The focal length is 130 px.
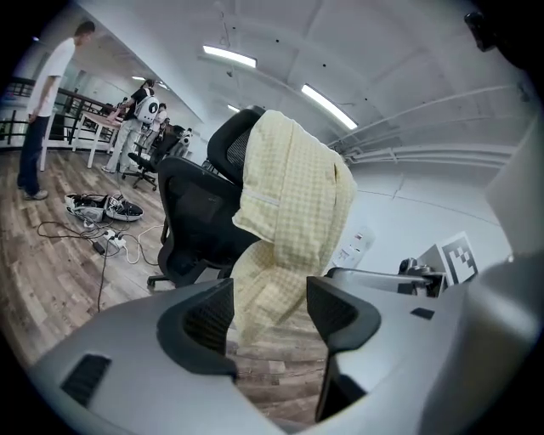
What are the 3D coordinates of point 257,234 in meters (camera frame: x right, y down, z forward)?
(-0.013, 0.016, 0.116)

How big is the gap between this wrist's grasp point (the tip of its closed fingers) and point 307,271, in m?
0.03

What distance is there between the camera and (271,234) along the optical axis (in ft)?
0.38

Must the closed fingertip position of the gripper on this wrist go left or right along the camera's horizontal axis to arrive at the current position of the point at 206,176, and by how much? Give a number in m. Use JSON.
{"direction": "left", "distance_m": 0.140}

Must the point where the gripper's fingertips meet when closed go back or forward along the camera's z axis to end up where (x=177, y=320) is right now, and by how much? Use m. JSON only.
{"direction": "back", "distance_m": 0.075}

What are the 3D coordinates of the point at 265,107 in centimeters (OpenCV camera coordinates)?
(-20.1, -377.3, 364.9)

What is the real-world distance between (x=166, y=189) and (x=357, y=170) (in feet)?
13.85

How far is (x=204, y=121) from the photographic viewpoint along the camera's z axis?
158.25 inches

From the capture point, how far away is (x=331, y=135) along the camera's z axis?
10.830 feet

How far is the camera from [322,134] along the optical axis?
3.52 m

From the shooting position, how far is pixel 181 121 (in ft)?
11.82

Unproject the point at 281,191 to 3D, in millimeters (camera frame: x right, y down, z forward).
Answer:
(9, -23, 116)

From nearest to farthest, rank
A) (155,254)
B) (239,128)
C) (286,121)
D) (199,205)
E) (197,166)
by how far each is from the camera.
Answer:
(286,121) < (239,128) < (197,166) < (199,205) < (155,254)

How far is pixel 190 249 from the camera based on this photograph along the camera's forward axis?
46.2cm

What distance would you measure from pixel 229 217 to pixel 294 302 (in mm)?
260

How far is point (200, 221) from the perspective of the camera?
0.34m

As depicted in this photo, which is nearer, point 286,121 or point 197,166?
point 286,121

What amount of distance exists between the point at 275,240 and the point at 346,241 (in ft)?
9.62

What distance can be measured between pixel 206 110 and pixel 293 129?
6.04 metres

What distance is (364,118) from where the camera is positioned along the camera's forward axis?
2133 millimetres

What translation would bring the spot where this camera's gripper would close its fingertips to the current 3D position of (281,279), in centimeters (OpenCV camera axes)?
(0.2, 1.0, 1.0)

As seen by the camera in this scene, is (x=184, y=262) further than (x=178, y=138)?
No

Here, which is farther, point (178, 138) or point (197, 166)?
point (178, 138)

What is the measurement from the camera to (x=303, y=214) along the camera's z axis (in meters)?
0.12

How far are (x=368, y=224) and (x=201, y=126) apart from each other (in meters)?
6.37

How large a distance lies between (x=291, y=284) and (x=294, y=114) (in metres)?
4.61

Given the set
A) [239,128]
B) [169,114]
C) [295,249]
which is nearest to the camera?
[295,249]
